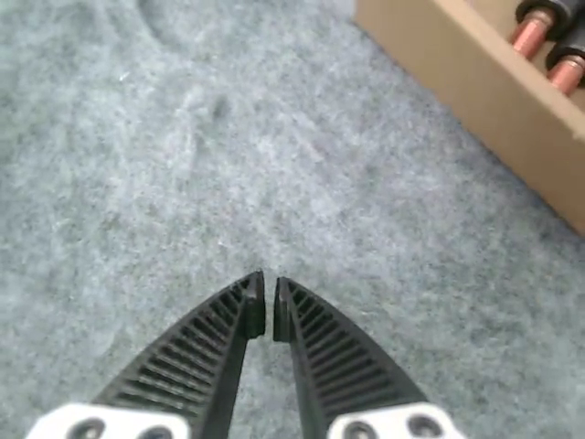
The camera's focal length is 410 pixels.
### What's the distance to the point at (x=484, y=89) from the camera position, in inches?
5.1 in

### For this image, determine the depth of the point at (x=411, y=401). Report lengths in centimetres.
8.2 cm

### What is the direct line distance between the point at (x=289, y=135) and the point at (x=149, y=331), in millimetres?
82 mm

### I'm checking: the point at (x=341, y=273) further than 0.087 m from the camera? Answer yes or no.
yes

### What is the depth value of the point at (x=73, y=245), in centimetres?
14.1 cm

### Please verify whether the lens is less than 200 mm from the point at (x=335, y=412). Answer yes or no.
yes

